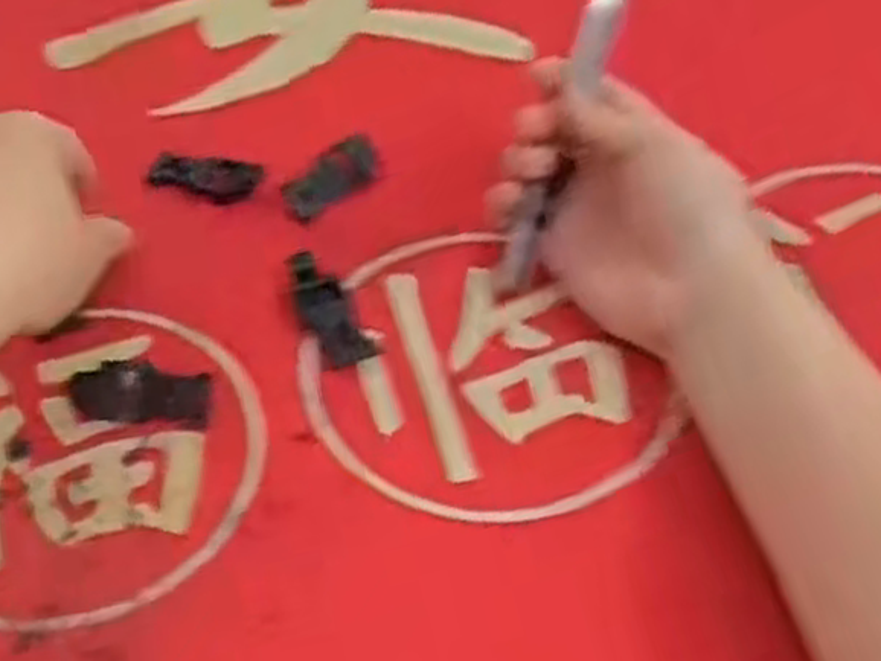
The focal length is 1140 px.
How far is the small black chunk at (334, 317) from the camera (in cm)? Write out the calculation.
Opposite edges: (294, 254), (355, 365)
Real span ≈ 4.8 cm
Span in pixels = √((355 - 294)² + (365 - 254)²) = 127 px
Distance = focal length × real span / span in pixels = 1140 × 4.8 / 127 = 43.1 cm
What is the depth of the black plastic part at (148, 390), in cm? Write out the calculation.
Opposite edges: (67, 388), (211, 397)
Real span ≈ 5.2 cm
Span in pixels = √((211 - 67)² + (397 - 388)²) = 144 px
Distance = focal length × real span / span in pixels = 1140 × 5.2 / 144 = 41.2 cm
